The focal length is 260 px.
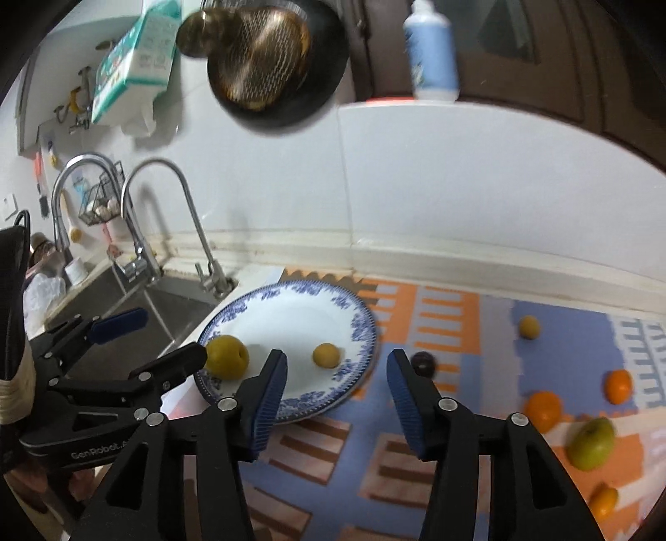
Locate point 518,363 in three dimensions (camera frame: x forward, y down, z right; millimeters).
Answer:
(219, 84, 197)

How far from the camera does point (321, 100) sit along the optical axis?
0.264m

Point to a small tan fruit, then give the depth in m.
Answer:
(326, 355), 0.247 m

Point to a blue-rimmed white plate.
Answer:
(362, 328)

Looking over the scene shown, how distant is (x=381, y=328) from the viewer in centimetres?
29.7

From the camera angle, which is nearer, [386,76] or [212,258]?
[386,76]

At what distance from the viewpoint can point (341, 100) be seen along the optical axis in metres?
0.278

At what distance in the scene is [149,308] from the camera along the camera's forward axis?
43.2 cm

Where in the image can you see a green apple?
(591, 443)

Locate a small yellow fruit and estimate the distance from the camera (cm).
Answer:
(529, 326), 23.4 cm

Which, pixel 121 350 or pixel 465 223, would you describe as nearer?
pixel 465 223

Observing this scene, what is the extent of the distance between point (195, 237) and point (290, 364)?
0.420 meters

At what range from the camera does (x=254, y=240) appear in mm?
453

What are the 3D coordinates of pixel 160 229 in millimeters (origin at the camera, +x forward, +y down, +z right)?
(566, -156, -480)

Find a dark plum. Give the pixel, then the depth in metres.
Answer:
[424,363], 0.221 metres

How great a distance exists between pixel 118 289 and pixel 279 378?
71.4 centimetres

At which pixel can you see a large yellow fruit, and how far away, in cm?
(227, 357), 23.1 cm

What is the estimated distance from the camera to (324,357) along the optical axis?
247 millimetres

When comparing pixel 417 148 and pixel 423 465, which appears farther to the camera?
pixel 417 148

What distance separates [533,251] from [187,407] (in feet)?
1.584

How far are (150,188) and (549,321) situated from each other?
2.774 ft

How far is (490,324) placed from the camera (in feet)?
0.888

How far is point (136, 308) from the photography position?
0.532ft
